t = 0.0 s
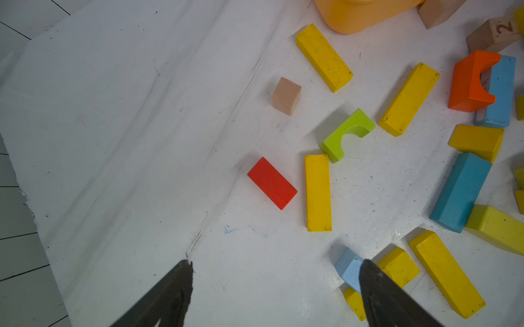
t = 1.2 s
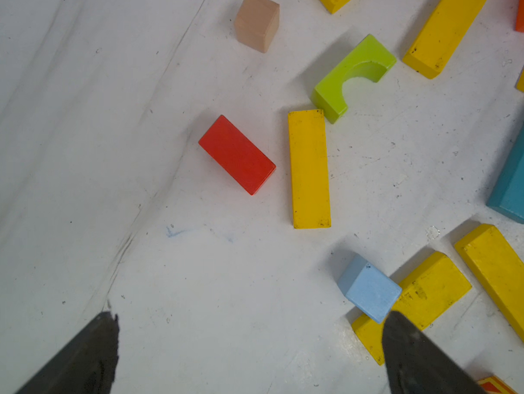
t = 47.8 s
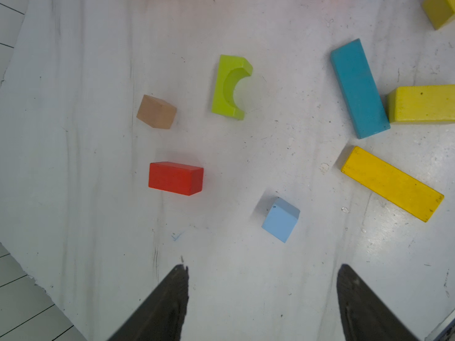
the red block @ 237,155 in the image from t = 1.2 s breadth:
3 centimetres
